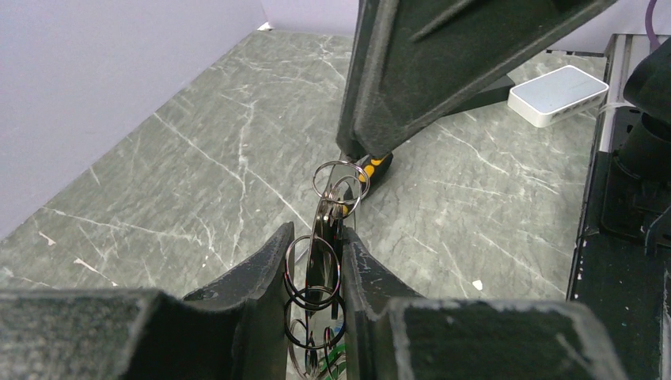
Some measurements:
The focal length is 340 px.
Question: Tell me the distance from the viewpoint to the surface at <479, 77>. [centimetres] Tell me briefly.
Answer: The distance from the camera to the surface at <479, 77> is 10.3 cm.

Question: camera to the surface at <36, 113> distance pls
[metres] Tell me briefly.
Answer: From the viewpoint of this photo, the surface at <36, 113> is 0.509 m away.

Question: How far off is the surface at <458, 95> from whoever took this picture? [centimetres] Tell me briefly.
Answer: From where the picture was taken, the surface at <458, 95> is about 10.3 cm away.

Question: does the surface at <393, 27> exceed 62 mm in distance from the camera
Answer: Yes.

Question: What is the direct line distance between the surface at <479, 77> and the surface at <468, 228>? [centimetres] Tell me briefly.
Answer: The straight-line distance between the surface at <479, 77> and the surface at <468, 228> is 29.7 cm.

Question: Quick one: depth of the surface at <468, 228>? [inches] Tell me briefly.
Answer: From where the picture was taken, the surface at <468, 228> is about 14.6 in away.

